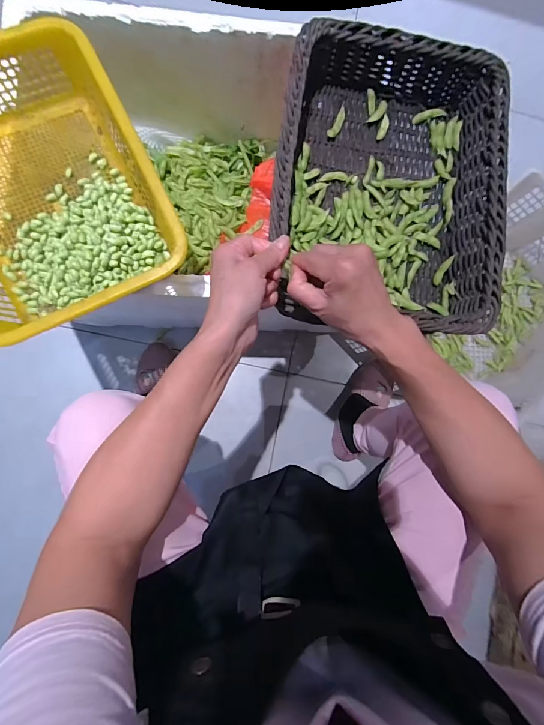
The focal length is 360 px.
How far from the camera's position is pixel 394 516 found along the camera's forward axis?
431mm

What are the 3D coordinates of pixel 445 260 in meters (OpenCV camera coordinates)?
(0.255, -0.150, 0.524)

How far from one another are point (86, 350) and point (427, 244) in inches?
27.73

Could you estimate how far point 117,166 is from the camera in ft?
1.677

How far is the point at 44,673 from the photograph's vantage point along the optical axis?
18.9cm

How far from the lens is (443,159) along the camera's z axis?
54.1cm

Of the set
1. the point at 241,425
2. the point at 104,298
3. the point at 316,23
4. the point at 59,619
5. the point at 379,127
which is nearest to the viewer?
the point at 59,619

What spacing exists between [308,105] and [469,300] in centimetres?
37.0

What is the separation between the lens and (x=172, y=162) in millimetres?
743

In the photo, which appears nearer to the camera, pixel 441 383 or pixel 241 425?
pixel 441 383

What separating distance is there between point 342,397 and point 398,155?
496mm

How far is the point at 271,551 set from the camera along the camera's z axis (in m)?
0.415

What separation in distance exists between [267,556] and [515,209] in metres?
0.898

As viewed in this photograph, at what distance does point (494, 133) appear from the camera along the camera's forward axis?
478 mm

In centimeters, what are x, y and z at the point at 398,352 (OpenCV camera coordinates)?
(11.8, -0.9, 33.3)

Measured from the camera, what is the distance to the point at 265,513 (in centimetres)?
46.5

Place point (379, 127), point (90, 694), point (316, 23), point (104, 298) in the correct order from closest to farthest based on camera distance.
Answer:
point (90, 694) → point (104, 298) → point (316, 23) → point (379, 127)

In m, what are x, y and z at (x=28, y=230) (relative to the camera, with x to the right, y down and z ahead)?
(-0.335, -0.182, 0.489)

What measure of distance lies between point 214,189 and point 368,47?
353 mm

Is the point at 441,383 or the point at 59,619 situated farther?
the point at 441,383

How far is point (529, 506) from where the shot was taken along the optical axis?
304 millimetres

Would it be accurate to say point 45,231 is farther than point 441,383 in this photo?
Yes
